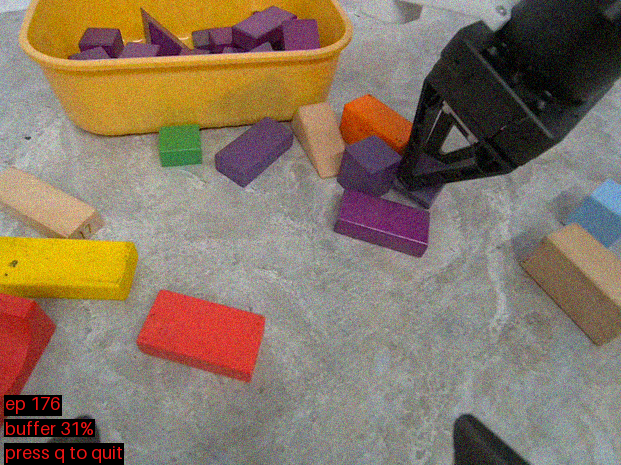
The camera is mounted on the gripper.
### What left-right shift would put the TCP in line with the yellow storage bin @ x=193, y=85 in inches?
left 2.4

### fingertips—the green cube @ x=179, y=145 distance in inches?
8.5

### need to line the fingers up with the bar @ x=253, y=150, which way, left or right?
left

